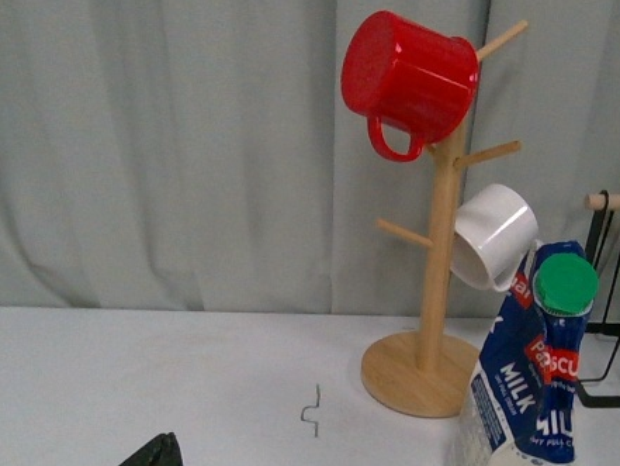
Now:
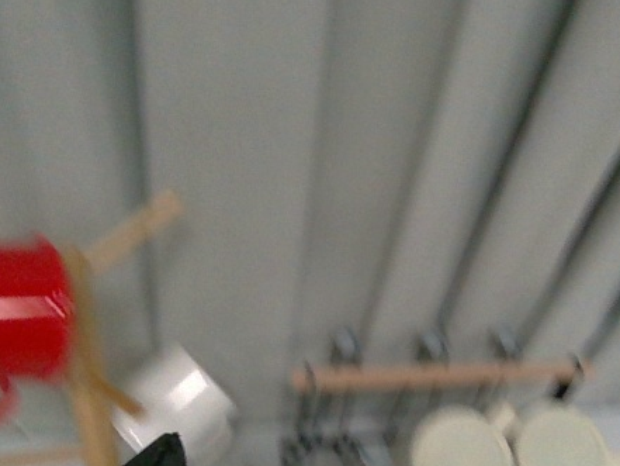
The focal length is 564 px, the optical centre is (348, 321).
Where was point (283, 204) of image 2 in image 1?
[587, 49]
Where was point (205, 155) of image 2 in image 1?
[540, 3]
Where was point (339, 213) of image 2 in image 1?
out of view
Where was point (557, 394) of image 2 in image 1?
out of view
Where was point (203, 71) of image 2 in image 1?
out of view
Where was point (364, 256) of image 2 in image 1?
out of view
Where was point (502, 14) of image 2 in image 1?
out of view
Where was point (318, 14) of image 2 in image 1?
out of view
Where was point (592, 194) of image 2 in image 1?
out of view
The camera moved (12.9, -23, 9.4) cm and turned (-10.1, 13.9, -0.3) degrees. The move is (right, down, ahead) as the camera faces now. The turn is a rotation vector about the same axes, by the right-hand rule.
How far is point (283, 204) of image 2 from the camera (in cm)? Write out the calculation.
Same point in image 1: (587, 49)
Lens distortion: small
Corrected for the turn = (587, 49) rotated by (10.1, -13.9, 0.3) degrees = (456, -59)
Disparity in y = -59 − 204 = -263 px
Pixels from centre = -59 − 321 = -380 px
Depth = (focal length × move down − pixels from centre × move ahead) / disparity = (564 × (-23) − (-380) × 9.4) / (-263) = (-12972 − (-3572)) / (-263) = -9400 / (-263) = 35.7 cm
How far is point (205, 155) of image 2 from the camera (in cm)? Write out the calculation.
Same point in image 1: (540, 3)
Lens distortion: small
Corrected for the turn = (540, 3) rotated by (10.1, -13.9, 0.3) degrees = (412, -120)
Disparity in y = -120 − 155 = -275 px
Pixels from centre = -120 − 321 = -441 px
Depth = (focal length × move down − pixels from centre × move ahead) / disparity = (564 × (-23) − (-441) × 9.4) / (-275) = (-12972 − (-4145.4)) / (-275) = -8826.6 / (-275) = 32.1 cm
